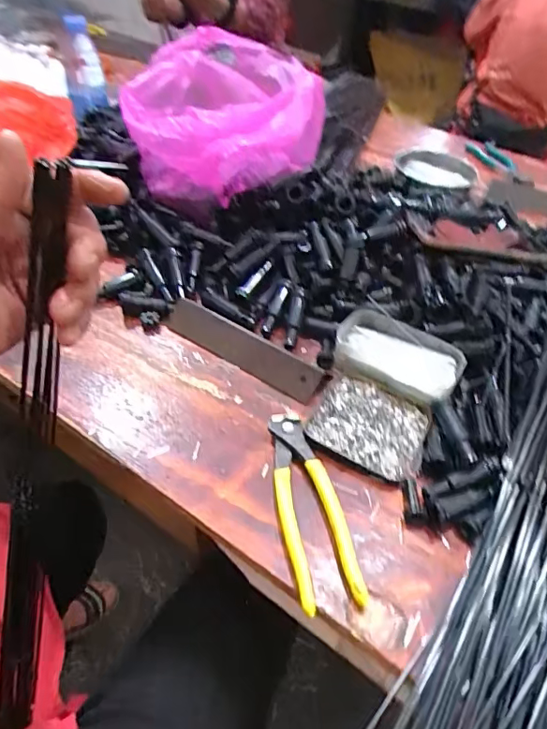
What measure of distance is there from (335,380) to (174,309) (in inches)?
7.45

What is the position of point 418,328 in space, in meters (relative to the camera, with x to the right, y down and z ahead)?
(0.146, -0.036, 0.535)

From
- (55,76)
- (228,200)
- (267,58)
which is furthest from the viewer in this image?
(55,76)

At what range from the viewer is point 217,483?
43.5 centimetres

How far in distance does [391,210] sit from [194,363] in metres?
0.304

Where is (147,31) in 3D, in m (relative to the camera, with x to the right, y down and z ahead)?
(-0.313, -0.827, 1.321)

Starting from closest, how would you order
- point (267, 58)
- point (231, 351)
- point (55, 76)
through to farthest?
point (231, 351), point (267, 58), point (55, 76)

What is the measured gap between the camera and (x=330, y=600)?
0.377 meters

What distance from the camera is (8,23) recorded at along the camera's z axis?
114.8 centimetres

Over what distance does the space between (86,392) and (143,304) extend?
0.395 feet

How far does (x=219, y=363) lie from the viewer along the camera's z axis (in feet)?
1.756

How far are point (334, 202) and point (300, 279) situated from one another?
0.366 ft

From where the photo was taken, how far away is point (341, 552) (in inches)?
15.65

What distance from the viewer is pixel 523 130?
149.9 centimetres

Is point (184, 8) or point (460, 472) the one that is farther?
point (184, 8)

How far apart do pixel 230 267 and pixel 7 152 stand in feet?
1.158

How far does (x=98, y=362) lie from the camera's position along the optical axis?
0.524 m

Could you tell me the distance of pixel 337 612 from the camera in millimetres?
371

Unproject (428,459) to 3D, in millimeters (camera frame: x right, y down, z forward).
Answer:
(132, 81, 452)

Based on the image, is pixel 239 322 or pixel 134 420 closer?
pixel 134 420

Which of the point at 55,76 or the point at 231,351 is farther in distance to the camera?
the point at 55,76

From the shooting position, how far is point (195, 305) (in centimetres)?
56.8

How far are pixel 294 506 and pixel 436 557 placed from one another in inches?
4.50
